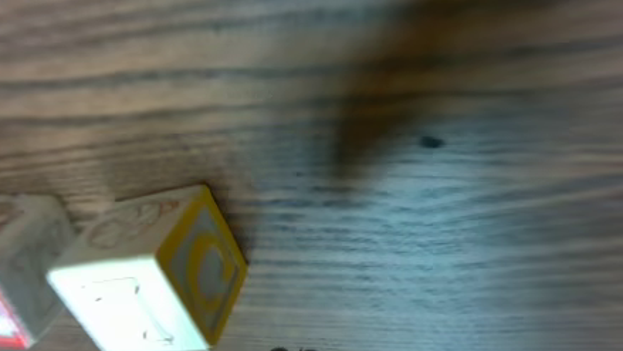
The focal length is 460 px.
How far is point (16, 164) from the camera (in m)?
0.126
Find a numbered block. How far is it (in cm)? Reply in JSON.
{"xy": [146, 277], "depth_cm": 9.6}
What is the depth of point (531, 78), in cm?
8.6
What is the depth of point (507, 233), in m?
0.106
